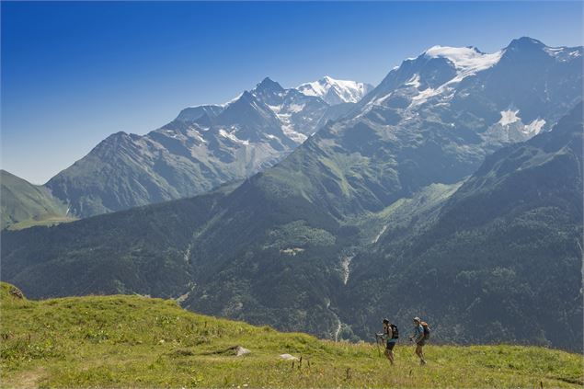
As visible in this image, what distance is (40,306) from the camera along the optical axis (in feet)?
158

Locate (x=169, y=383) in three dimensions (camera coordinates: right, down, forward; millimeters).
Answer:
(-8459, 13039, 29125)

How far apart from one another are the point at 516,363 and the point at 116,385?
34.6 metres

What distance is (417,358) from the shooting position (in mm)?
39625

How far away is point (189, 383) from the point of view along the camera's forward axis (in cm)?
2898

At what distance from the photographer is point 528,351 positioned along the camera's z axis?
4228 cm

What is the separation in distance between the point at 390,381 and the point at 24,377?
87.0 ft

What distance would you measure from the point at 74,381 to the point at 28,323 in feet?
58.1

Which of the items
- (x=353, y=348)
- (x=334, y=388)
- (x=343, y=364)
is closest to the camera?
(x=334, y=388)

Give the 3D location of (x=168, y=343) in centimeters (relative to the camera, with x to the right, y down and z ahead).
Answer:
(-1233, 1490, 4212)

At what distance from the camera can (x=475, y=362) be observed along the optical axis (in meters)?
39.8

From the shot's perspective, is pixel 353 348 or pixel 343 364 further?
pixel 353 348

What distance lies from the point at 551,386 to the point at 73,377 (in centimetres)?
3522

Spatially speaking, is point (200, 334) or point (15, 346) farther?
point (200, 334)

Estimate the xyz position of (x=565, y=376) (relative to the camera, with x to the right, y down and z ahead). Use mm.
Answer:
(23329, 15553, 35969)

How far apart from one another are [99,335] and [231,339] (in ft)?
43.1

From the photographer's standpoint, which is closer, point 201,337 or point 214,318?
point 201,337

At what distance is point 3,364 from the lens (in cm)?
3309

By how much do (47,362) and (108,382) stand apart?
28.2 feet

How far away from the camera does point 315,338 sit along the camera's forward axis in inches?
1716

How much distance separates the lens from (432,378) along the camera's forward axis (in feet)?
104

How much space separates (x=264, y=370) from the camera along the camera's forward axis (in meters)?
31.6

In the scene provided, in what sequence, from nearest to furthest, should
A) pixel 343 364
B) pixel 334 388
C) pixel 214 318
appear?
pixel 334 388
pixel 343 364
pixel 214 318
